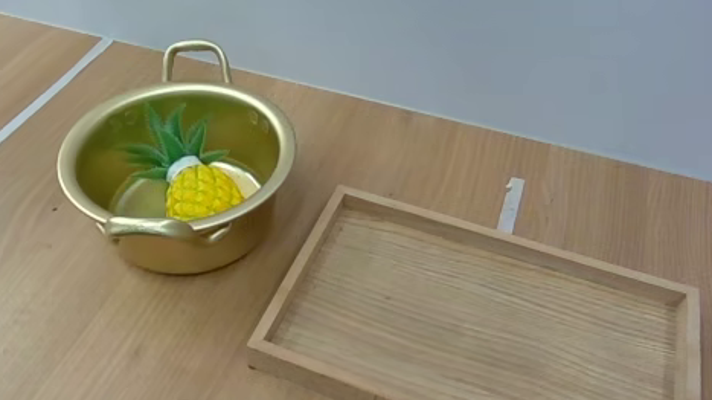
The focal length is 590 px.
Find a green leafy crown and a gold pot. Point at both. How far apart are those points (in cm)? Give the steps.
Green leafy crown: at (176, 144), depth ≈ 43.5 cm
Gold pot: at (246, 127), depth ≈ 46.2 cm
Offset in the image plane ≈ 5.3 cm
Depth offset = 46.2 - 43.5 = 2.7 cm
Total distance = √(offset in the image plane² + depth offset²) = √(5.3² + 2.7²) = 5.9 cm
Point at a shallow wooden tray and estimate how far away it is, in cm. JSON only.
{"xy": [545, 358], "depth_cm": 37.8}
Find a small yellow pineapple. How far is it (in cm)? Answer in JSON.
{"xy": [202, 190], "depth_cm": 40.8}
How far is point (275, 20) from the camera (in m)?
0.544
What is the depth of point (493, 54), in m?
0.488
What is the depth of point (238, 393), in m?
0.373
